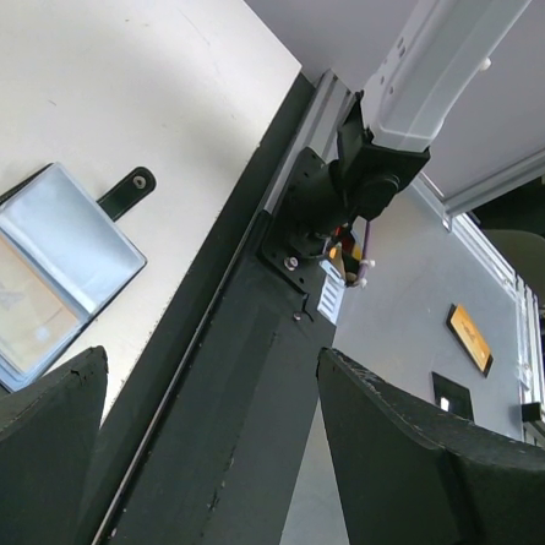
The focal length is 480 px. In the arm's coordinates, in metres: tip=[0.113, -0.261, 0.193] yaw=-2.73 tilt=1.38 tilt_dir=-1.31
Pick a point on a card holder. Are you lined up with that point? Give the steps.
Card holder: pixel (6, 294)
Spot straight below the gripper: (25, 436)
Error right in the picture: about -0.027 m
Error up in the picture: about 0.083 m
Picture right, in the arm's axes = (cos(yaw), sin(yaw)) = (cos(-2.73), sin(-2.73)) = (-0.916, -0.400)
Picture up, in the arm's axes = (-sin(yaw), cos(yaw)) = (0.400, -0.916)
Move = error right * picture right + error up * picture up = -0.027 * (-0.916, -0.400) + 0.083 * (0.400, -0.916) = (0.058, -0.065) m
Goal = tip + move = (0.113, -0.261) + (0.058, -0.065) = (0.171, -0.326) m
Distance to move = sqrt(0.058^2 + (-0.065)^2) = 0.087 m
Lined up (within 0.02 m)? 0.087 >= 0.02, so no
